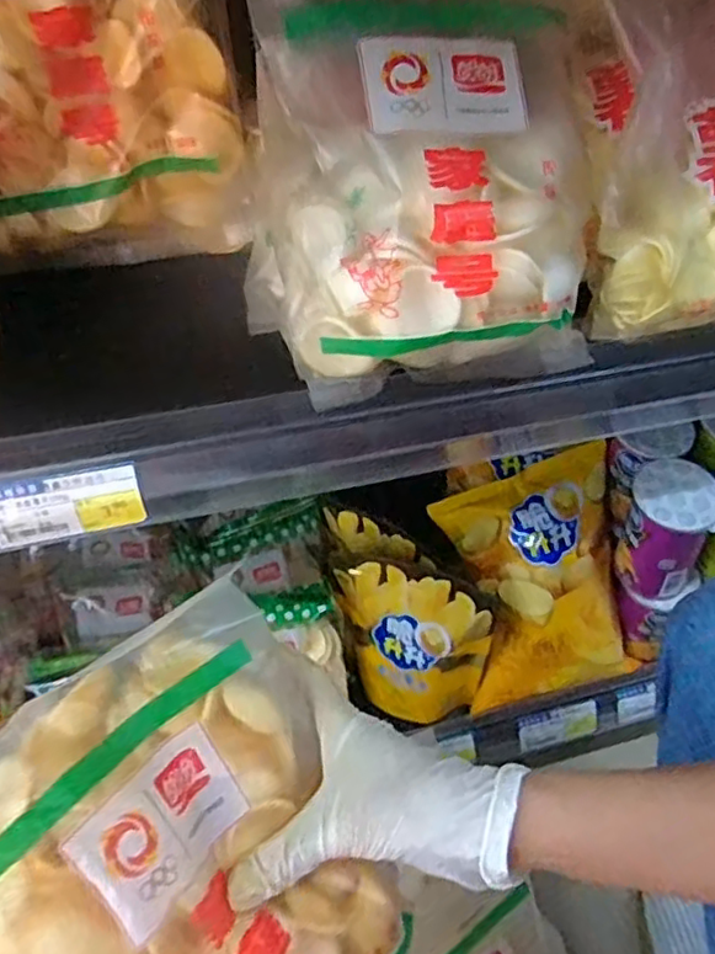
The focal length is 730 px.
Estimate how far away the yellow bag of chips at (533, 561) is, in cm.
62.9
